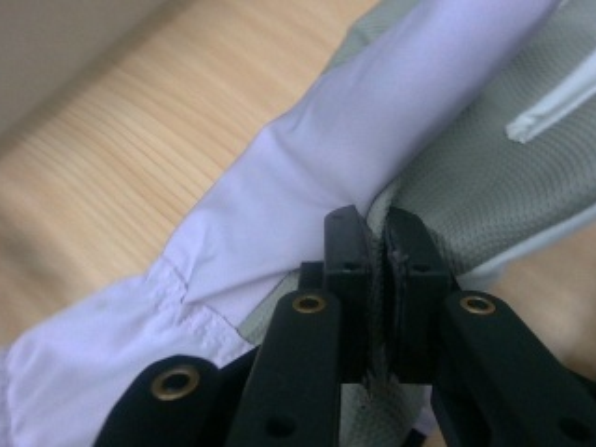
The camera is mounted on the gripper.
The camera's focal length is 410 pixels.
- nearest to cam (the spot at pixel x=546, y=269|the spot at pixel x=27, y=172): spot at pixel x=546, y=269
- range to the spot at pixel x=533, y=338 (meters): 0.060
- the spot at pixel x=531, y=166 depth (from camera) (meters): 0.124
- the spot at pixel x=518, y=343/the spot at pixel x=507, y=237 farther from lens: spot at pixel x=507, y=237
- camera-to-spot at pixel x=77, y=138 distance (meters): 0.231
